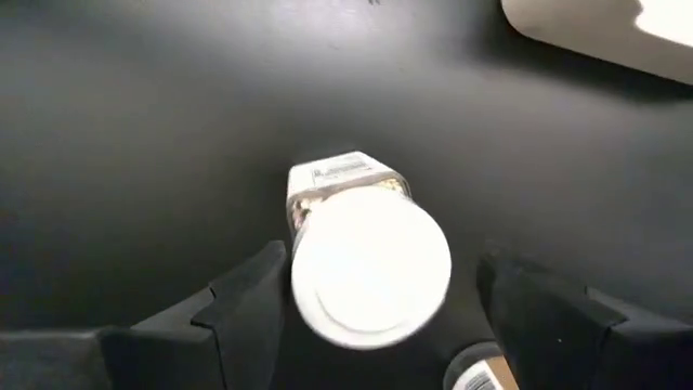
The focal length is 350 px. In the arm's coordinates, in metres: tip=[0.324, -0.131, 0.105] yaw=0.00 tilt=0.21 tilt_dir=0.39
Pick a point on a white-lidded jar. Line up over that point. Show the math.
White-lidded jar: at (370, 267)
Spot straight below the gripper: (382, 259)
Gap right in the picture ≈ -0.008 m
Gap up in the picture ≈ 0.007 m (as if seen from straight overhead; perspective puts the point's pixel below the landing spot)
Picture right, in the arm's axes = (cos(yaw), sin(yaw)) = (cos(0.00), sin(0.00)) = (1.000, 0.000)
Picture up, in the arm's axes = (-sin(yaw), cos(yaw)) = (0.000, 1.000)
Move = gap right × picture right + gap up × picture up = -0.008 × (1.000, 0.000) + 0.007 × (0.000, 1.000) = (-0.008, 0.007) m
New position = tip + move = (0.324, -0.131) + (-0.008, 0.007) = (0.316, -0.124) m
Length of the move = √((-0.008)² + 0.007²) = 0.011 m
Lined up before the move (within 0.02 m)? 0.011 < 0.02, so yes
